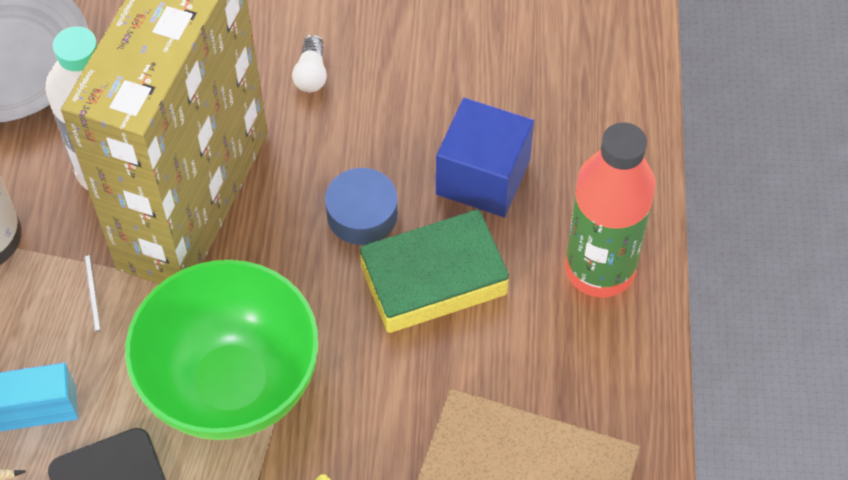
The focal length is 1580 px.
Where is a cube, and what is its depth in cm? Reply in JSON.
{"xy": [484, 157], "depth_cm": 118.8}
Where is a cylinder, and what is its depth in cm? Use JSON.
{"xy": [361, 206], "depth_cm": 120.6}
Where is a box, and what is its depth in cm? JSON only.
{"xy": [167, 128], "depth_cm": 104.7}
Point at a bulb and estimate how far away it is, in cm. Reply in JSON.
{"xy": [310, 65], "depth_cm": 126.9}
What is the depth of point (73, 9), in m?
1.30
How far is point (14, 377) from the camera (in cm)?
111.4
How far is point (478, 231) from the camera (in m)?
1.19
